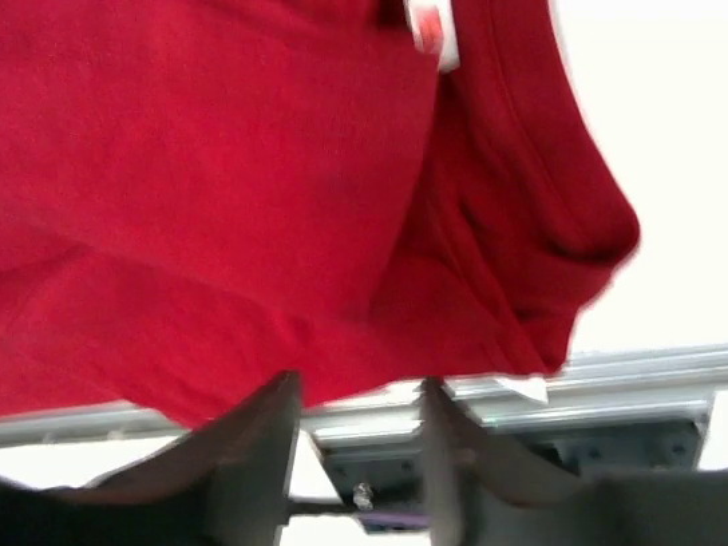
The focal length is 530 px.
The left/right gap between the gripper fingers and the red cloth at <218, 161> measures five centimetres to the left.
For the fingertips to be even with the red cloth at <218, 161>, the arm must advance seven centimetres.
